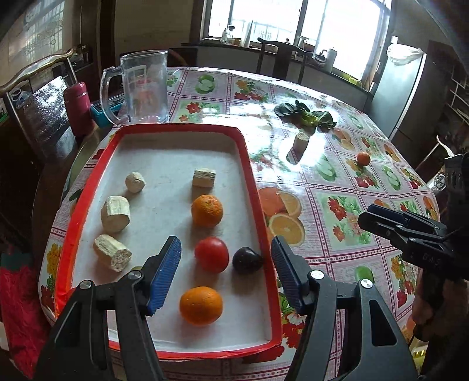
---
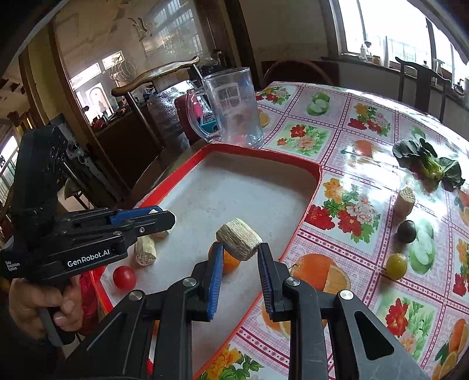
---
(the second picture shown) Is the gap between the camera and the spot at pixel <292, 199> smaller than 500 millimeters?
Yes
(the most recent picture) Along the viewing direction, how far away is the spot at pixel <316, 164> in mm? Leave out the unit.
215
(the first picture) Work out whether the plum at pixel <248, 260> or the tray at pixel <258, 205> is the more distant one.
tray
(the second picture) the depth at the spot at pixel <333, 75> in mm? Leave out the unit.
1080
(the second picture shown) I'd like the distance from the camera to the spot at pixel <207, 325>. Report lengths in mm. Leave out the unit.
143
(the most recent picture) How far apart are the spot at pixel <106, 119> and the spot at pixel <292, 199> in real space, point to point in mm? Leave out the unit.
1290
